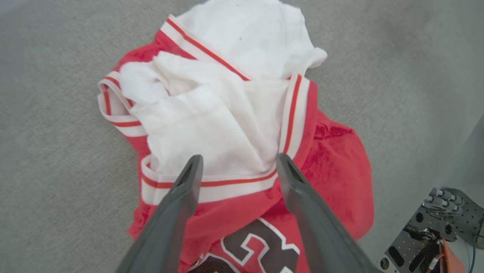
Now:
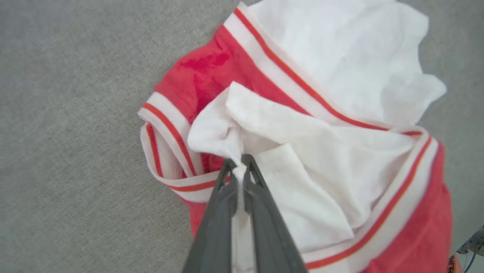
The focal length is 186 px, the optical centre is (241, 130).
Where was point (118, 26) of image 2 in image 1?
[90, 38]
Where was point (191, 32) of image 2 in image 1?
[140, 38]
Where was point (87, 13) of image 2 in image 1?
[69, 32]
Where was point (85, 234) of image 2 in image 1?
[53, 190]
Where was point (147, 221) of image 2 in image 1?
[104, 174]
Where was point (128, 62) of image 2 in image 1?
[95, 60]
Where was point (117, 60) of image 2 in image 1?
[88, 59]
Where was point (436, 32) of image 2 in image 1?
[319, 24]
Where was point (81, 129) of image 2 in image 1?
[58, 107]
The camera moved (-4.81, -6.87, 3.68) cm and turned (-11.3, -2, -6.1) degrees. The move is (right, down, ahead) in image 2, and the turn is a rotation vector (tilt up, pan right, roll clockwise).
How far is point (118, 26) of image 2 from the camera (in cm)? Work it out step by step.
In image 1: (90, 38)
Lens distortion: too large to triangulate
Depth ≈ 12.1 cm
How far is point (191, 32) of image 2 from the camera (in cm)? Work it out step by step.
In image 1: (140, 38)
Lens distortion: small
With the camera's turn undone = (140, 38) rotated by (11.3, 2, 6.1) degrees = (149, -23)
Disparity in y = -23 - 32 = -55 px
Pixels from centre = -23 - 130 = -153 px
Depth = (focal length * move down - pixels from centre * move ahead) / disparity = (186 * (-6.87) - (-153) * 3.68) / (-55) = (-1277.82 - (-563.04)) / (-55) = -714.78 / (-55) = 13.0 cm
